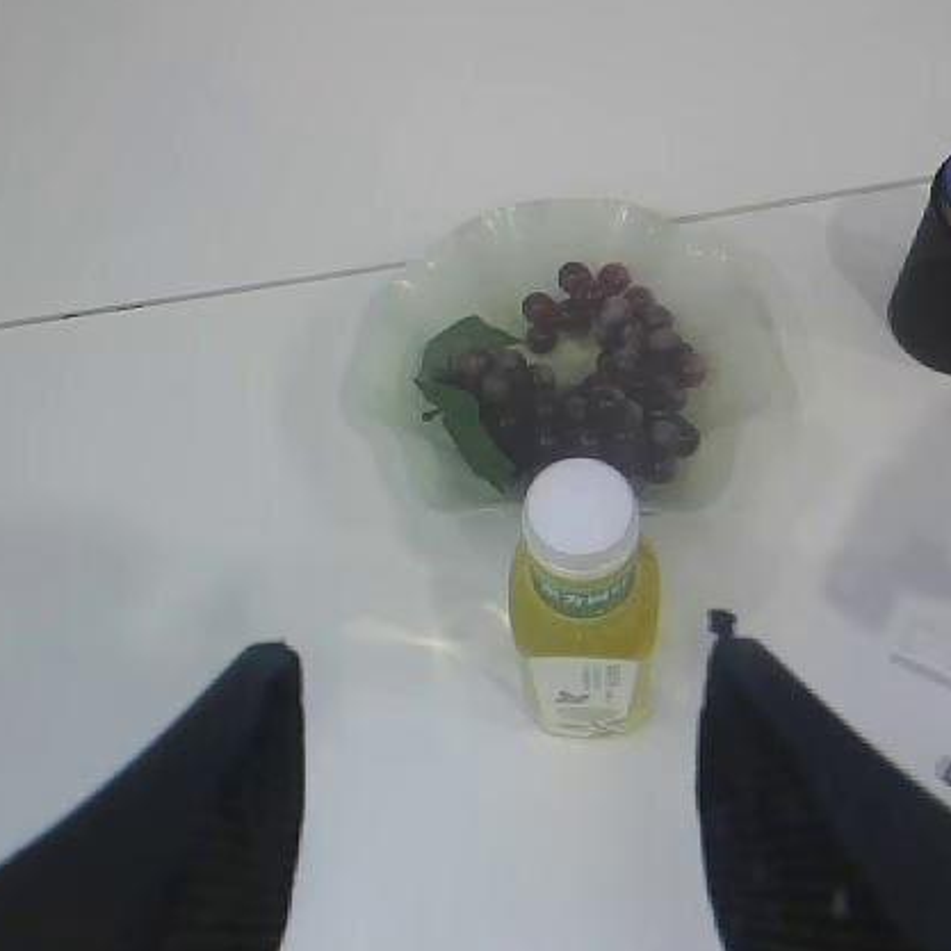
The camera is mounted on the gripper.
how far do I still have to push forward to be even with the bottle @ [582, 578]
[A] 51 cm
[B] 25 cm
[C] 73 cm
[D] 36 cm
[B] 25 cm
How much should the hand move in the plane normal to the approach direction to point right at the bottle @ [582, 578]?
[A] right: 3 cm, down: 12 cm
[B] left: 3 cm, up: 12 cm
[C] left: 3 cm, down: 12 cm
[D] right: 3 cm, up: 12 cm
[A] right: 3 cm, down: 12 cm
